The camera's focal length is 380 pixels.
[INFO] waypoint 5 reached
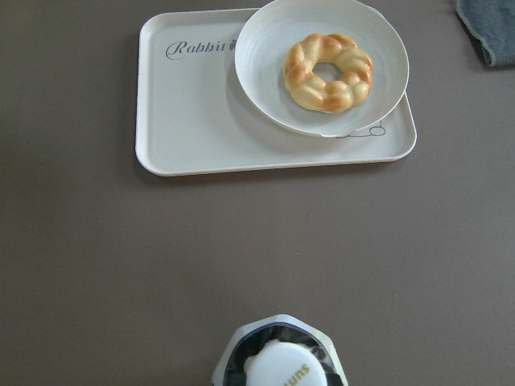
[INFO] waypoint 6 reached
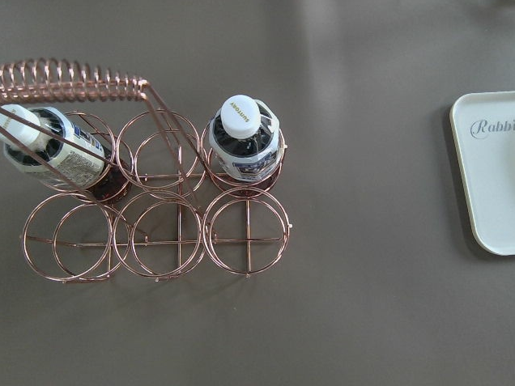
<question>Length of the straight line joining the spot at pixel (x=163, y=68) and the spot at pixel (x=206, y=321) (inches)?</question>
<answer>approx. 13.7 inches</answer>
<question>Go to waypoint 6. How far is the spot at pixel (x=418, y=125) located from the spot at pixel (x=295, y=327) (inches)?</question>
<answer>approx. 12.4 inches</answer>
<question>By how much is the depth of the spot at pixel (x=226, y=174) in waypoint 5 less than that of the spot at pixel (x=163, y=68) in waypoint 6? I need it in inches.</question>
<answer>5.1 inches</answer>
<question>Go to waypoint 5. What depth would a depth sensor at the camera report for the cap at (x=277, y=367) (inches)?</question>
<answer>approx. 6.7 inches</answer>
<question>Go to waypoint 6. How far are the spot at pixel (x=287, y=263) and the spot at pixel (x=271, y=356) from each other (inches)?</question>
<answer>approx. 4.4 inches</answer>
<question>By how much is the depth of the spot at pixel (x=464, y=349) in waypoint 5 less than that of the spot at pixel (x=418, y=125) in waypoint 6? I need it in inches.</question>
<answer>6.8 inches</answer>
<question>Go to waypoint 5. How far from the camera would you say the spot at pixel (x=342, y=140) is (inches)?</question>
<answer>approx. 16.6 inches</answer>
